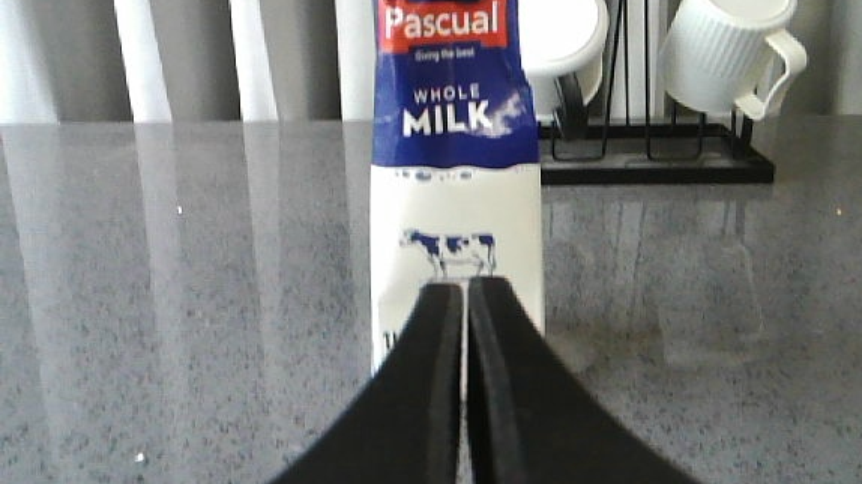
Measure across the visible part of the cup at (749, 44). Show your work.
True size ~ 9.5 cm
Edge pixels: (677, 13), (803, 67)
Size in pixels = sqrt((803 - 677)**2 + (67 - 13)**2) = 137 px
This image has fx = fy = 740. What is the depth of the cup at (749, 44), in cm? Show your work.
Depth = focal length * true size / size in pixels = 740 * 9.5 / 137 = 51.3 cm
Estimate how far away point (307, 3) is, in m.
0.759
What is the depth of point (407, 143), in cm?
27.7
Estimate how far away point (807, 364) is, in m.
0.348
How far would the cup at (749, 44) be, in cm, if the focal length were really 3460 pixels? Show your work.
Depth = focal length * true size / size in pixels = 3460 * 9.5 / 137 = 239.9 cm
